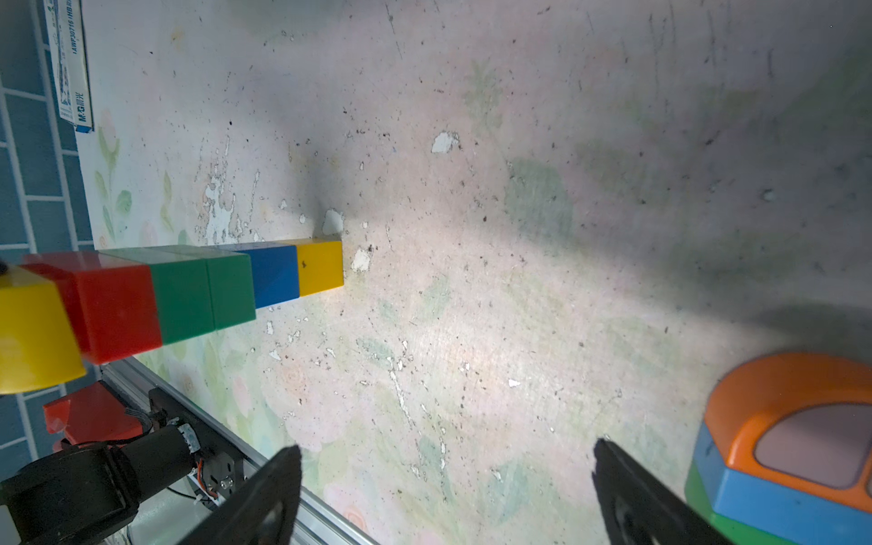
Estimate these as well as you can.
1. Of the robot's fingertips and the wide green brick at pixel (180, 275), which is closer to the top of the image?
the wide green brick at pixel (180, 275)
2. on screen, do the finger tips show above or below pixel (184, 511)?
above
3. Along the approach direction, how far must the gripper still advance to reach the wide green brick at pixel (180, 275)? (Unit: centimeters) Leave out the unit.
5.3
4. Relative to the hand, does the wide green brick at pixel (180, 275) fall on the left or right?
left
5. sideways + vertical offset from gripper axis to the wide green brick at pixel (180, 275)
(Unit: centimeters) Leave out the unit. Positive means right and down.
[-11.0, -3.2]
